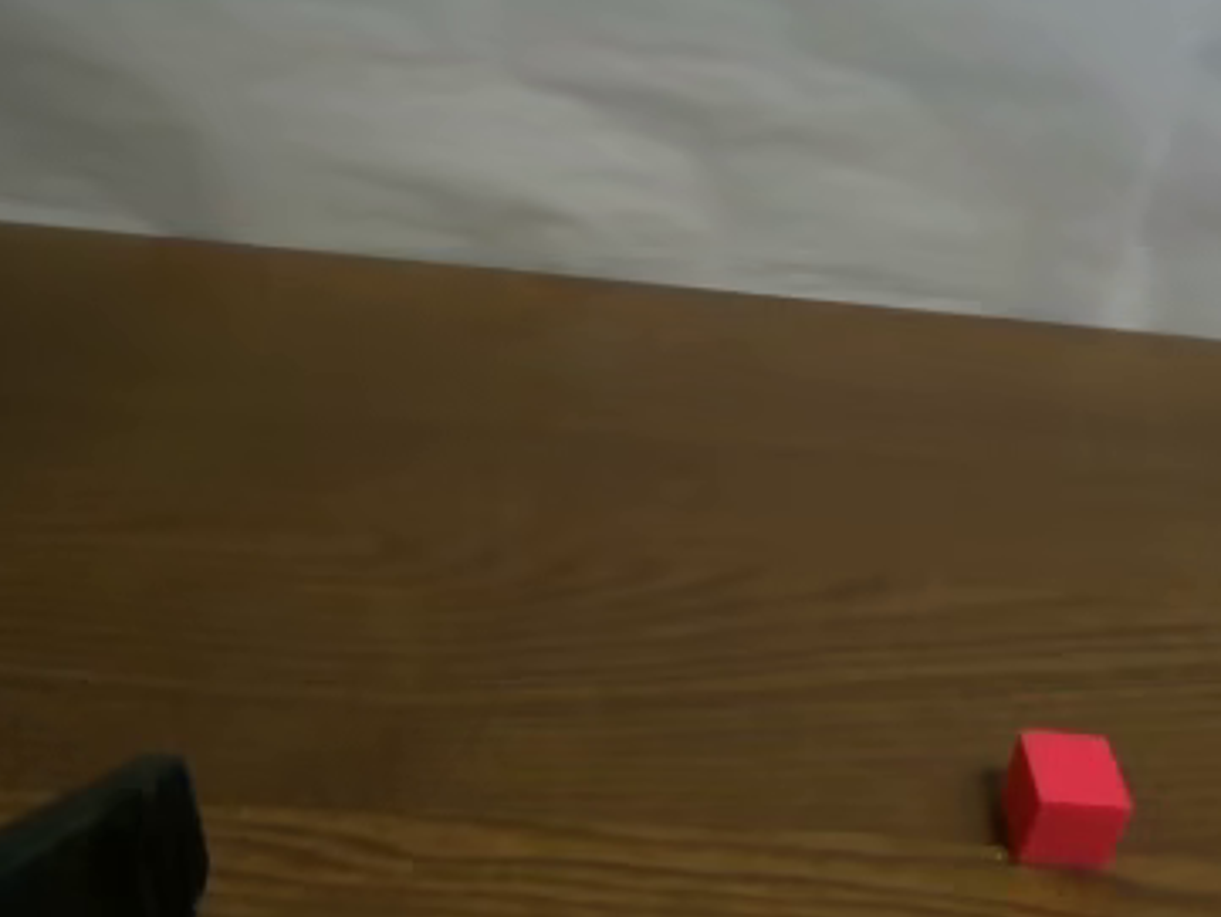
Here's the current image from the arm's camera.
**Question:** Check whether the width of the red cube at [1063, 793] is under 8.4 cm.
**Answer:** Yes.

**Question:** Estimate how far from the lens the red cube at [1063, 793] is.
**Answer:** 30.2 cm, roughly.

